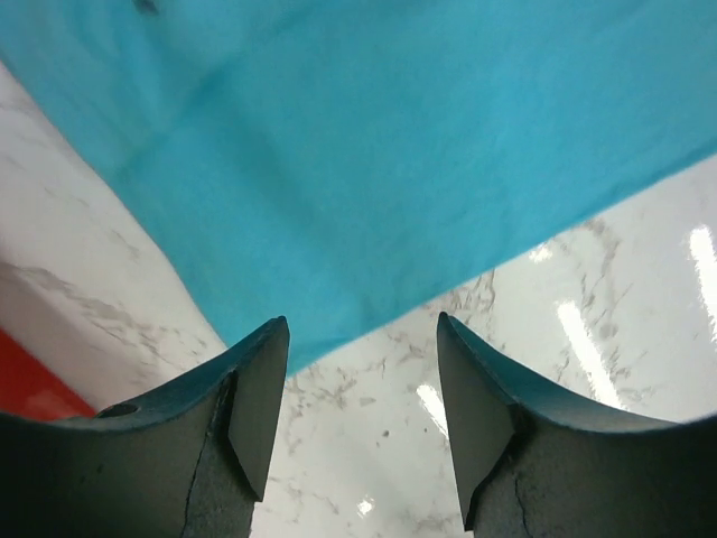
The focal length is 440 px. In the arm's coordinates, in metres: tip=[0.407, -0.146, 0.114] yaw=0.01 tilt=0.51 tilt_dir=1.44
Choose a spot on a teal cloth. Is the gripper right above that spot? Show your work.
Teal cloth: at (329, 161)
Going straight down, the gripper lands at: (347, 239)
Offset right in the picture ≈ -0.008 m
Offset up in the picture ≈ 0.042 m
Picture right, in the arm's axes = (cos(yaw), sin(yaw)) = (cos(0.01), sin(0.01)) = (1.000, 0.010)
Picture up, in the arm's axes = (-sin(yaw), cos(yaw)) = (-0.010, 1.000)
Move = offset right × picture right + offset up × picture up = -0.008 × (1.000, 0.010) + 0.042 × (-0.010, 1.000) = (-0.008, 0.042) m
Goal = tip + move = (0.407, -0.146) + (-0.008, 0.042) = (0.399, -0.104) m
Length of the move = √((-0.008)² + 0.042²) = 0.043 m
Lined up (within 0.02 m)? 0.043 ≥ 0.02, so no
